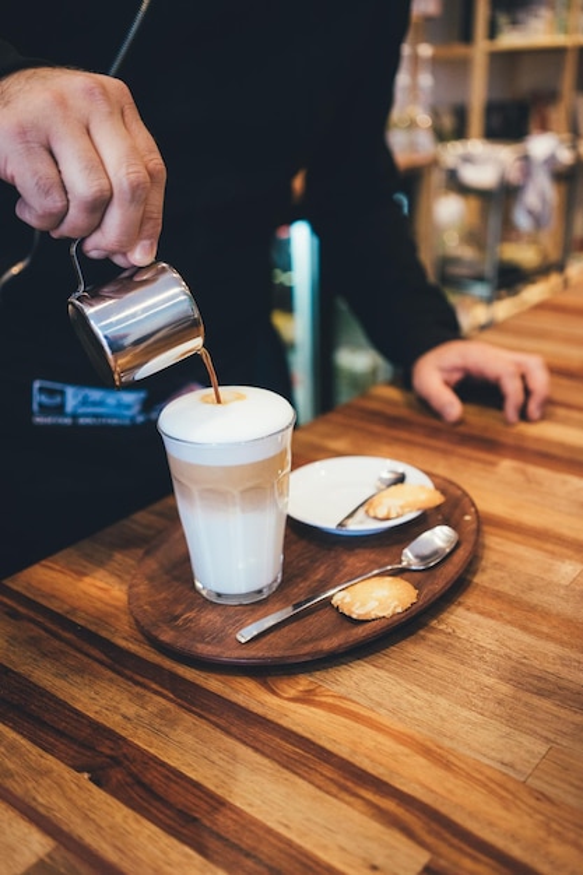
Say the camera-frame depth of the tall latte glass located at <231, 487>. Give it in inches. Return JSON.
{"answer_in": 29.3}

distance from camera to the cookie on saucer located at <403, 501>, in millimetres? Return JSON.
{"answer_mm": 847}

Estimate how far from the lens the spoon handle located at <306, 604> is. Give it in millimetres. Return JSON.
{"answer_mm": 757}

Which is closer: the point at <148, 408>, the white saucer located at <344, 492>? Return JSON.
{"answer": "white saucer located at <344, 492>"}

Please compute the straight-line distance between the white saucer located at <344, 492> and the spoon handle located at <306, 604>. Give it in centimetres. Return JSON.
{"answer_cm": 15.7}

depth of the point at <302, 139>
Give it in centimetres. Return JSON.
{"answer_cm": 114.7}

